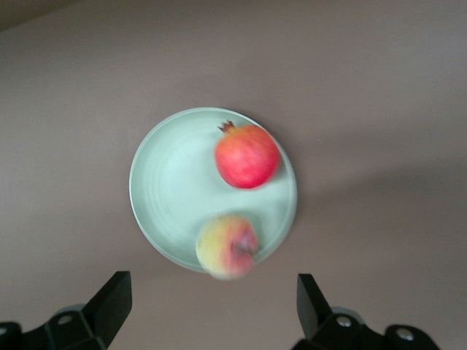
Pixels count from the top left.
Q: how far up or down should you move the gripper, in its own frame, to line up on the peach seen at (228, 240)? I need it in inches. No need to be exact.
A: Down 2 inches
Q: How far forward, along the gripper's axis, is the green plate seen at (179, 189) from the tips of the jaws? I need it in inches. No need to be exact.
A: 10 inches
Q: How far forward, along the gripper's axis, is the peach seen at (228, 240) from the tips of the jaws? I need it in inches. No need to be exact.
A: 8 inches
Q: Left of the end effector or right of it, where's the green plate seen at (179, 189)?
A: Left
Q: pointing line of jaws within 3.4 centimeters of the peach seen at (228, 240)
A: No
